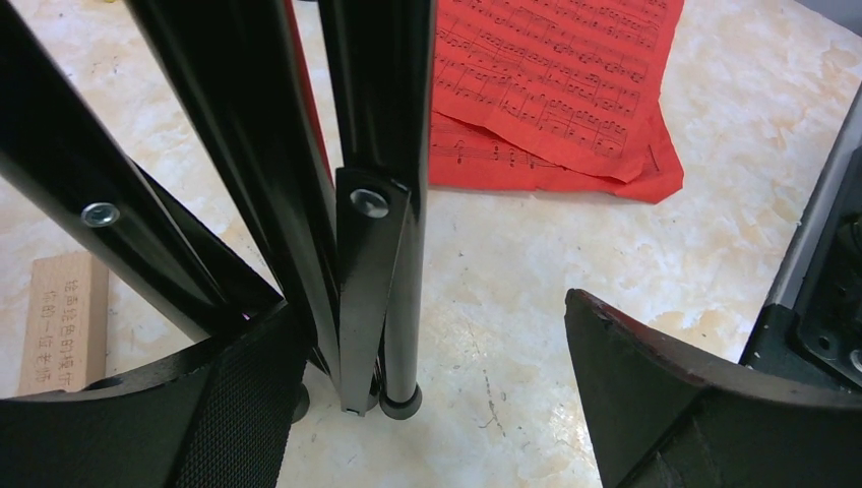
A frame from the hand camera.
Operator: How far must I translate sideways so my jaws align with the folded tripod legs at x=377, y=254?
Robot: left 1.3cm
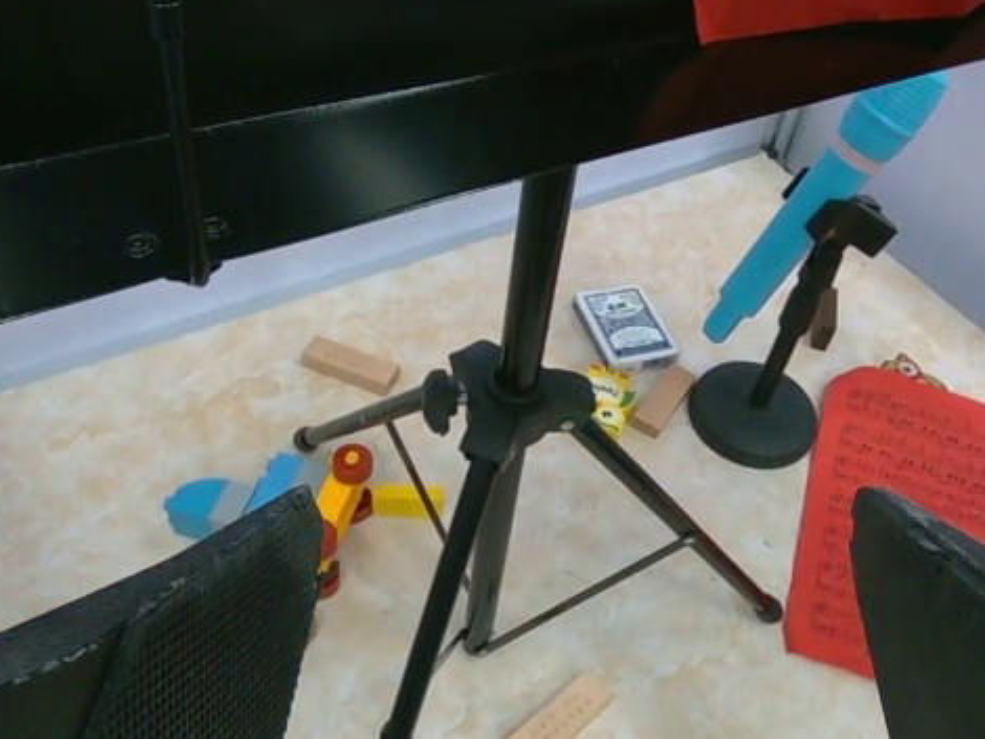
Operator: How far must I translate sideways so my jaws align with the tripod at x=491, y=457?
A. right 4.1cm
B. left 4.1cm
Robot: B
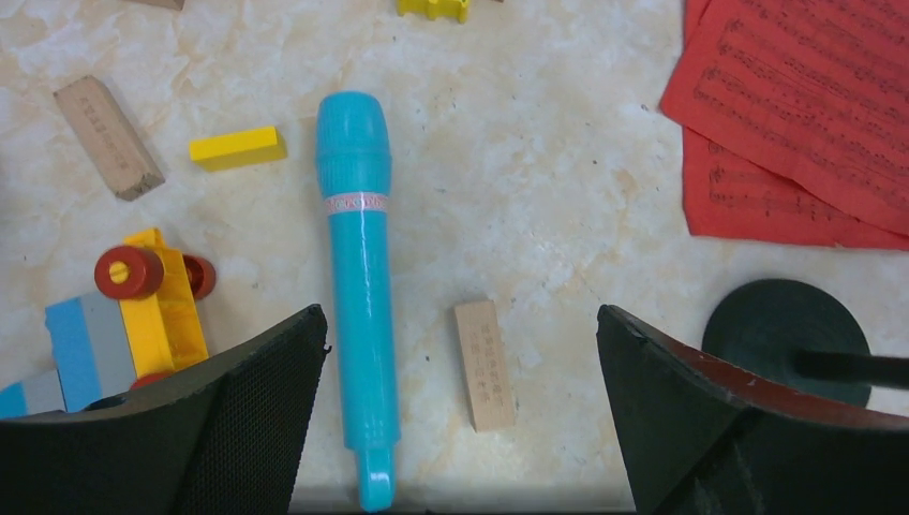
Operator: How far must I translate sideways so my jaws align with the blue microphone at x=358, y=279?
A. left 5.7cm
B. right 5.7cm
Robot: A
